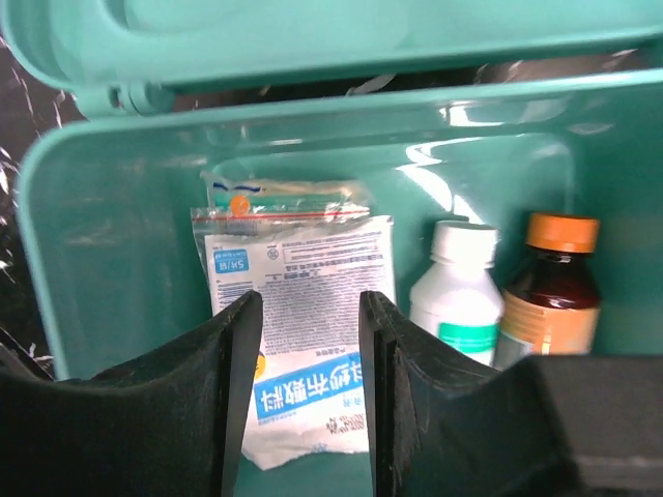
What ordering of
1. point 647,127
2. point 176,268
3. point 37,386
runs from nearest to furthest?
point 37,386
point 647,127
point 176,268

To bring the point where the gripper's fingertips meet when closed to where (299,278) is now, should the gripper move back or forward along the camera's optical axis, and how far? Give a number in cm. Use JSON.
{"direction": "forward", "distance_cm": 4.2}

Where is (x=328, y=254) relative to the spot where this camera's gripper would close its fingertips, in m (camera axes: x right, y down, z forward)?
(0.007, -0.016, 0.041)

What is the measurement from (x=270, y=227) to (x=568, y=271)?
143 mm

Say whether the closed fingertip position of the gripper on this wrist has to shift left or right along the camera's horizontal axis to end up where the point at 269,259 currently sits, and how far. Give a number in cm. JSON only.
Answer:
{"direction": "left", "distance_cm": 2.1}

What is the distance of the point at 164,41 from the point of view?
118mm

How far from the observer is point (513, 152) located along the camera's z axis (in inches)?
8.43

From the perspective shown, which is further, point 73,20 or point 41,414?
point 73,20

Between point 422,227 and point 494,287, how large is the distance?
4.9 cm

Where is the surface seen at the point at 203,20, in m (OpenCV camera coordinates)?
(-0.039, -0.071, 0.123)

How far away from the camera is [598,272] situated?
0.648ft

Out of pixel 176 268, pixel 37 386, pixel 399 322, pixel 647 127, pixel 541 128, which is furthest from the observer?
pixel 541 128

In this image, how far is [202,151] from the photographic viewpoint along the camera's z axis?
8.19 inches

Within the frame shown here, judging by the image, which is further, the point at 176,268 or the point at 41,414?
the point at 176,268

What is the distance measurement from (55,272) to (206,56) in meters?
0.078

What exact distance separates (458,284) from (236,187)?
0.388 feet

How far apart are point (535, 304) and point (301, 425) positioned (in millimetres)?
124

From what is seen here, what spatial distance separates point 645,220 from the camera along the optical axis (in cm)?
16.4

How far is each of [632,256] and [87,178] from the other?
0.696ft

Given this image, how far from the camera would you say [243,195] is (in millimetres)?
202

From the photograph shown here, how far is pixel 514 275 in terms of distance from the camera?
0.208 metres

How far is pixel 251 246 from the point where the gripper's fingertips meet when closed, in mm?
53

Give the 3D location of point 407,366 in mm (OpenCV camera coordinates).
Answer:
(14, 22, 78)

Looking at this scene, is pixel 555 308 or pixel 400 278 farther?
pixel 400 278

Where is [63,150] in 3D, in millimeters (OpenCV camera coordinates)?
(-74, -28, 112)

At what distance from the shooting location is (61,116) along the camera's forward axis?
9.09 inches

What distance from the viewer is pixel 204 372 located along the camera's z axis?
0.081m
